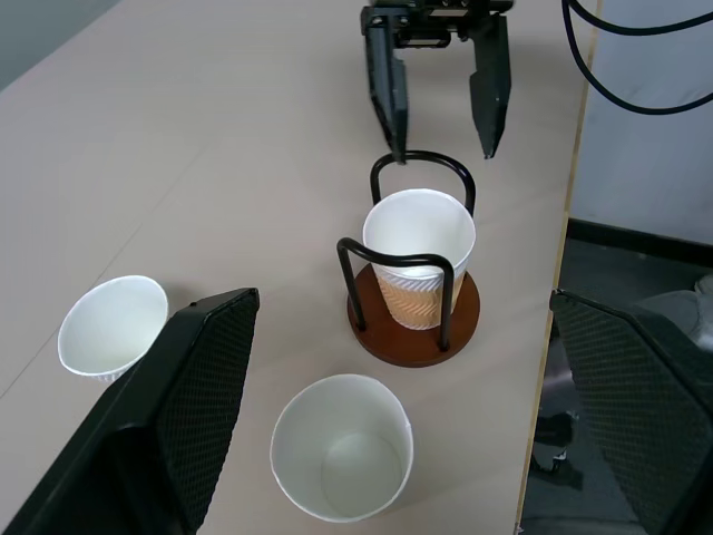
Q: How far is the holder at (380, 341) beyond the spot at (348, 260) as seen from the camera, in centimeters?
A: Around 7.1 centimeters.
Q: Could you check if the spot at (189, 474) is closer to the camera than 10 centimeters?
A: Yes.
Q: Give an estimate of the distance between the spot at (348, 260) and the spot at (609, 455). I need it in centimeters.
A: Around 19.3 centimeters.
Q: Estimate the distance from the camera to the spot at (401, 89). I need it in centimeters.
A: Around 23.1 centimeters.
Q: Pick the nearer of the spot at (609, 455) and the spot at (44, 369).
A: The spot at (609, 455).
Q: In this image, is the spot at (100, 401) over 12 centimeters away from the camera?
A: No.
